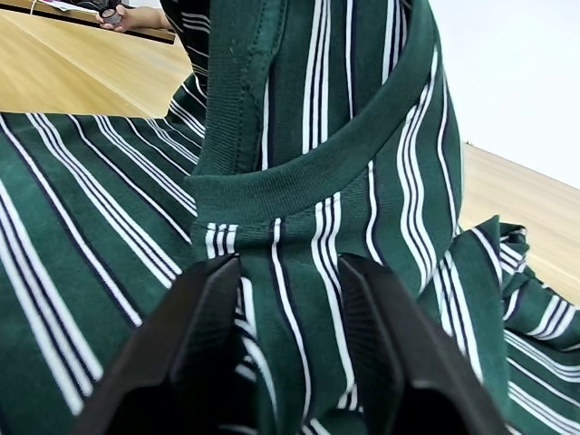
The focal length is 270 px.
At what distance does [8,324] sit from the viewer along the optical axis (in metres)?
0.087

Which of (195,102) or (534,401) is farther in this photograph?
(195,102)

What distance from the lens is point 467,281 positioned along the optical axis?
132mm

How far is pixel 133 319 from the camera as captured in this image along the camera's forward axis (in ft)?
0.319

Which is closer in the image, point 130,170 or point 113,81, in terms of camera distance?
point 130,170

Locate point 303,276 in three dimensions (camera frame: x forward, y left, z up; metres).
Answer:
(0.101, -0.005, -0.016)

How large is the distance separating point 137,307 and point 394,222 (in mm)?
109

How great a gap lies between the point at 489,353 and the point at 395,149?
0.300 ft

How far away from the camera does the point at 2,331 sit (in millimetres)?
85

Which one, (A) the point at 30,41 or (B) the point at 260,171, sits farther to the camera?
(A) the point at 30,41

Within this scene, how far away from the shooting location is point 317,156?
106 mm

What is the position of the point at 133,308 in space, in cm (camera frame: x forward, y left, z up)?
(10.0, 5.7, -2.7)

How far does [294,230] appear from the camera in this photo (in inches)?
4.25

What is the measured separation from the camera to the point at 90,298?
0.098m

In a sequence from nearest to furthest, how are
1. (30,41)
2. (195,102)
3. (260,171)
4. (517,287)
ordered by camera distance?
(260,171) < (517,287) < (195,102) < (30,41)

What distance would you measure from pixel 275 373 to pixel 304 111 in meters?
0.097

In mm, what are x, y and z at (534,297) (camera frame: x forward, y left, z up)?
(145, -129, -34)

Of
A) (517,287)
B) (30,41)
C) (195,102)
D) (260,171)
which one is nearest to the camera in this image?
(260,171)

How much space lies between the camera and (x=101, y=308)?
97 millimetres

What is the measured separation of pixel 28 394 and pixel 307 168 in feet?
0.367

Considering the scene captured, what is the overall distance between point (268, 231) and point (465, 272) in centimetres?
10.0

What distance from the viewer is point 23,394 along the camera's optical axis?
7.6cm

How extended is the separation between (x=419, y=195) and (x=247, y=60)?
92mm
